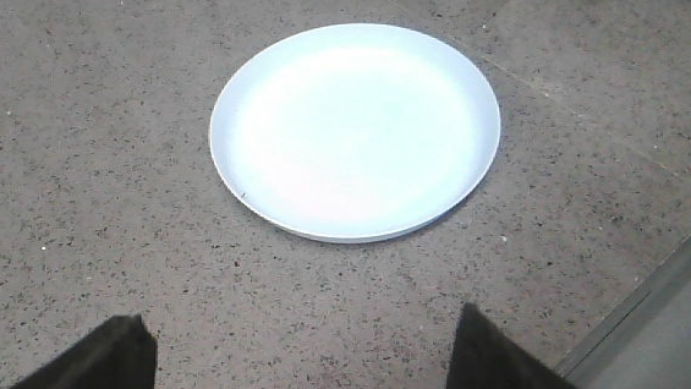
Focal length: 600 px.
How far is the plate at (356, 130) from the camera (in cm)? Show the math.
Real size ≈ 18.2 cm
Edge pixels: (209, 133), (499, 133)
Apparent size = 499 − 209 = 290 px
Distance = focal length × real size / apparent size = 600 × 18.2 / 290 = 37.7 cm
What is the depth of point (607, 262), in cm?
33.2
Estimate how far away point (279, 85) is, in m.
0.43
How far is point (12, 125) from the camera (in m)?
0.44
